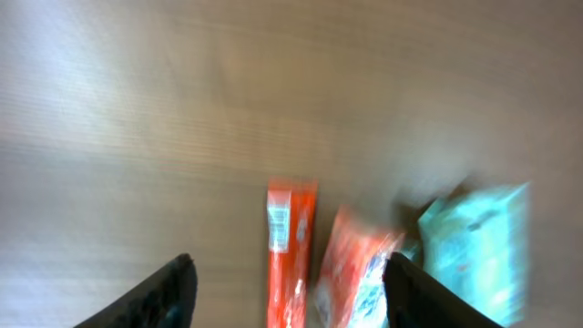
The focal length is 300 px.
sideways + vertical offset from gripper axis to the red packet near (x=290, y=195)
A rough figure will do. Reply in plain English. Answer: Aligning the claw with the red packet near (x=290, y=195) in the gripper's own frame takes 1 mm left and 39 mm down.
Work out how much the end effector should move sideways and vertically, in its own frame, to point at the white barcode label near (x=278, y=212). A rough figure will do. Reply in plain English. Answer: The sideways and vertical offset from the gripper's axis to the white barcode label near (x=278, y=212) is 9 mm left and 49 mm down.
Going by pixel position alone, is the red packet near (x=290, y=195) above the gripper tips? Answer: Yes.
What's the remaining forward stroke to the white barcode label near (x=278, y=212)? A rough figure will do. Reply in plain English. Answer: Ignoring sideways offset, the white barcode label near (x=278, y=212) is ahead of the fingertips along the approach axis by 100 mm.
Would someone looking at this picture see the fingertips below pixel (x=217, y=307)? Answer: No.
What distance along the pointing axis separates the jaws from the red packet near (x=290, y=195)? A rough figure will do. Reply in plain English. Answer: To be level with the red packet near (x=290, y=195), the gripper must still advance 108 mm.
